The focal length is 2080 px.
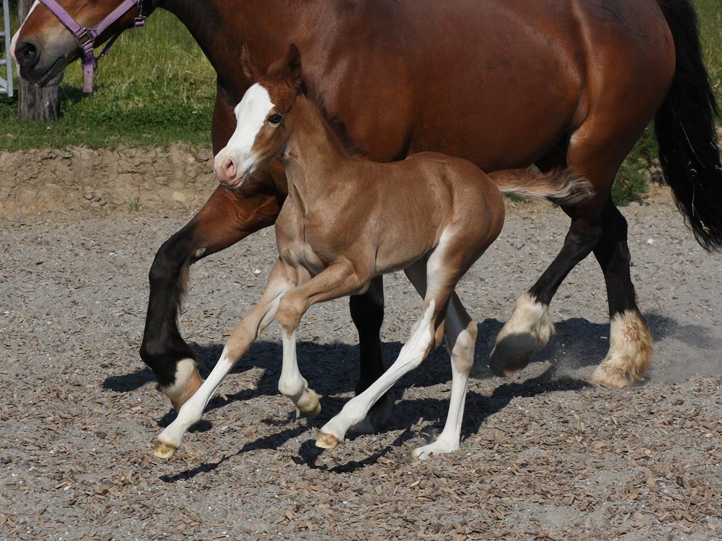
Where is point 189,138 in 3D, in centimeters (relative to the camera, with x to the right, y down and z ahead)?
(-144, -111, 1751)

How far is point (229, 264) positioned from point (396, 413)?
5.11 metres

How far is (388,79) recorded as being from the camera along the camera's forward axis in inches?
325

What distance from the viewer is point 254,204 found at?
8616 mm

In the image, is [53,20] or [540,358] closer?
[53,20]

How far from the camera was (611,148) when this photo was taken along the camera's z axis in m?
10.1

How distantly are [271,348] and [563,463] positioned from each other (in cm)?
371

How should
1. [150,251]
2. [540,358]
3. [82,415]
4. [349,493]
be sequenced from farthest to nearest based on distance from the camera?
[150,251], [540,358], [82,415], [349,493]

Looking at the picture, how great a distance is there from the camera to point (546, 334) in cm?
1004

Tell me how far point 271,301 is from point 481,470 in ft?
3.25

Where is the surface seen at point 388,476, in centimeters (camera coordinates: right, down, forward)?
(10, 75, 758)

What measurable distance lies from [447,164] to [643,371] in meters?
2.96

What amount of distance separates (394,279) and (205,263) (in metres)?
1.44

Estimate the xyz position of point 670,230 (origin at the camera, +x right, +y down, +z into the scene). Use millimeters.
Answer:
(2424, -313, 16306)

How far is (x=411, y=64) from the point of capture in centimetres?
844

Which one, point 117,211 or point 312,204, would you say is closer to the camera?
point 312,204

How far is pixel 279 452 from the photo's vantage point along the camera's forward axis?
7.90 metres

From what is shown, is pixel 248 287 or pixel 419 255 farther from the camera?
pixel 248 287

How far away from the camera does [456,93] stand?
8.74 meters

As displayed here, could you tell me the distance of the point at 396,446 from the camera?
8337 mm

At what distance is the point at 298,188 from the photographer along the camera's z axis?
24.1 feet

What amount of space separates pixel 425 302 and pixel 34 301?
16.3 feet

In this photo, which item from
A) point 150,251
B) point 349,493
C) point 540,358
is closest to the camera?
point 349,493
